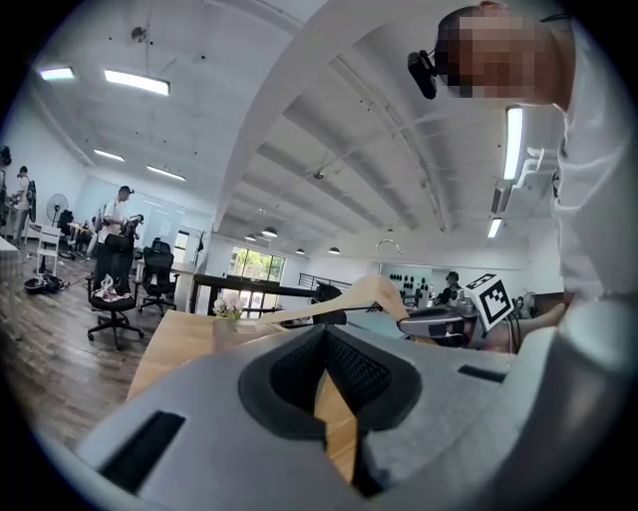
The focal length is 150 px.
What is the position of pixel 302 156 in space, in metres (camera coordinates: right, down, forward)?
(-0.403, -2.184, 3.035)

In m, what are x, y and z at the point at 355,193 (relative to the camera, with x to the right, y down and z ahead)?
(1.021, -1.762, 4.177)

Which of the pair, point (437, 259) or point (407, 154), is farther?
point (437, 259)

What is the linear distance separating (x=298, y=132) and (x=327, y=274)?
4804mm

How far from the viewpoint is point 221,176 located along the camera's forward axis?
4023 mm

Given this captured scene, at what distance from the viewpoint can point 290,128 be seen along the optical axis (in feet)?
7.499

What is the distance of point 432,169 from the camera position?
2229 mm

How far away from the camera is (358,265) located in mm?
5785

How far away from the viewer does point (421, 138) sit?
1.680 meters

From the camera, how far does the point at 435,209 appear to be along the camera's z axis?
331.9cm

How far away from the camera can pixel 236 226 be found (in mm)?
6001

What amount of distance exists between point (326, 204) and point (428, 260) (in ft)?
13.611

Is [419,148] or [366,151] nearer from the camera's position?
[419,148]

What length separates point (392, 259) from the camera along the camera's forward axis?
5414 millimetres

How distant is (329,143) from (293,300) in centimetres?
643.4

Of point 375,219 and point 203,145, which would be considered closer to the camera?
point 203,145

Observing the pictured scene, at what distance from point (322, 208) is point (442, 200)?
3879mm

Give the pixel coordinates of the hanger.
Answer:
[359,294]
